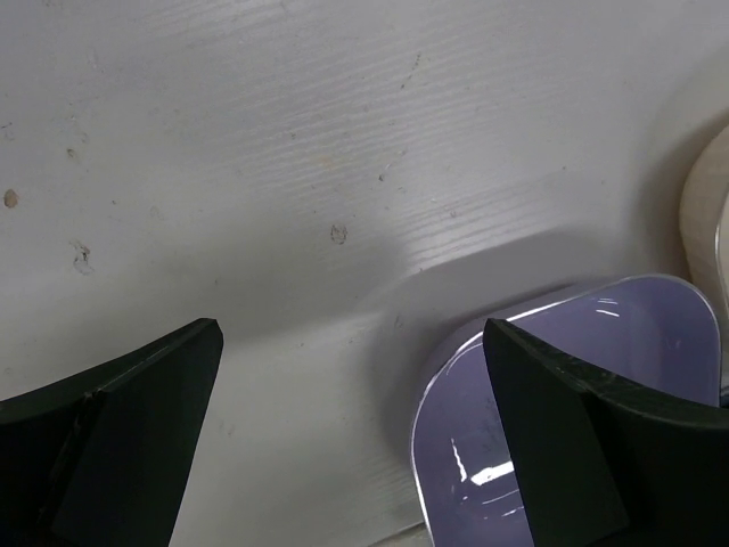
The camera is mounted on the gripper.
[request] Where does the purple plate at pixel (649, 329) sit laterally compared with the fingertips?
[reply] Right 14.3 centimetres.
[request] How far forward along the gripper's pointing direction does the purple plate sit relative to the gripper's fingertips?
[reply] Around 3.4 centimetres.
